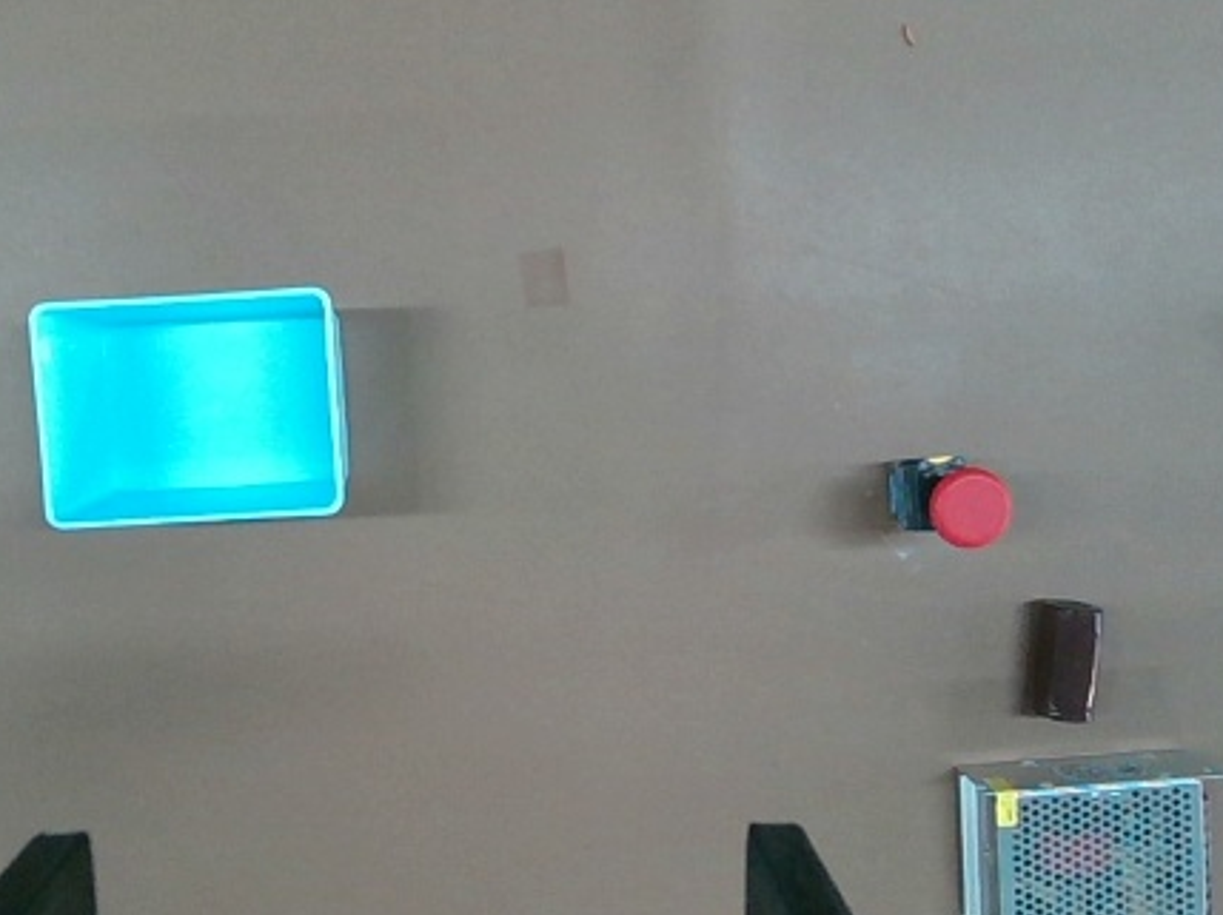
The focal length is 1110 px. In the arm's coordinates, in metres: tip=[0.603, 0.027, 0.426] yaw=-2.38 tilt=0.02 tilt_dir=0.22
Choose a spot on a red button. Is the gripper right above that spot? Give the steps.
Red button: at (973, 503)
Where the gripper would land: (490, 489)
Gap right in the image ≈ 0.229 m
Gap up in the image ≈ -0.003 m
Image right, in the arm's axes = (cos(yaw), sin(yaw)) = (cos(-2.38), sin(-2.38)) = (-0.724, -0.690)
Image up, in the arm's axes = (-sin(yaw), cos(yaw)) = (0.690, -0.724)
Move = gap right × image right + gap up × image up = 0.229 × (-0.724, -0.690) + (-0.003) × (0.690, -0.724) = (-0.168, -0.156) m
Goal = tip + move = (0.603, 0.027) + (-0.168, -0.156) = (0.435, -0.129) m
Distance to move = √((-0.168)² + (-0.156)²) = 0.229 m
Lined up (within 0.02 m)? 0.229 ≥ 0.02, so no
